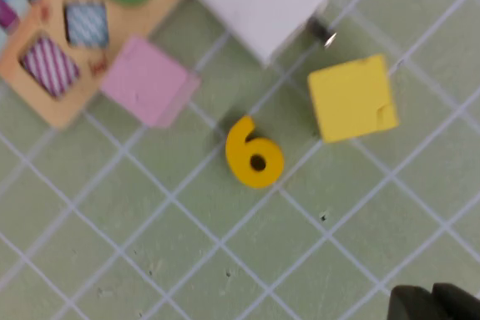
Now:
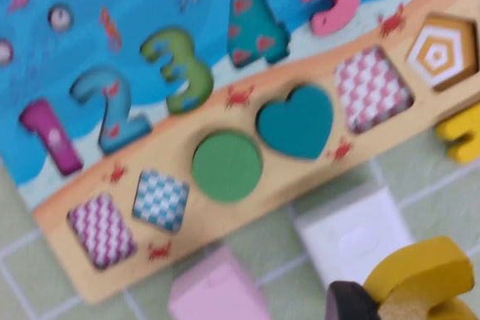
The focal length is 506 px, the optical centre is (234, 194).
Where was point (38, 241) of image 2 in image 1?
[7, 92]
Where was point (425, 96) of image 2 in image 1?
out of view
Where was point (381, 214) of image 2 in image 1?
out of view
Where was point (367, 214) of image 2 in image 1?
out of view
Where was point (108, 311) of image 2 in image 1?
[77, 134]
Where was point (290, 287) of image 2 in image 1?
[220, 66]
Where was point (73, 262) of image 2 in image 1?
[35, 98]
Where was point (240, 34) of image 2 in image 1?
out of view
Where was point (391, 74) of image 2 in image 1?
out of view
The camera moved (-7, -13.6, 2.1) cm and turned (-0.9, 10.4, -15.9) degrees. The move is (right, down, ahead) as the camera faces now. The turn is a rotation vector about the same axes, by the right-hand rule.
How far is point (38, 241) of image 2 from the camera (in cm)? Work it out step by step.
Match in image 1: (7, 92)
Lens distortion: small
Corrected for the turn = (7, 92) rotated by (0.9, -10.4, 15.9) degrees = (-71, -5)
Disparity in y = -5 - 241 = -246 px
Pixels from centre = -5 - 194 = -199 px
Depth = (focal length * move down - pixels from centre * move ahead) / disparity = (506 * (-13.6) - (-199) * 2.1) / (-246) = (-6881.6 - (-417.9)) / (-246) = -6463.7 / (-246) = 26.3 cm
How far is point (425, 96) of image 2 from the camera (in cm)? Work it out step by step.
Match in image 1: out of view, so can't triangulate
Depth: about 25.2 cm
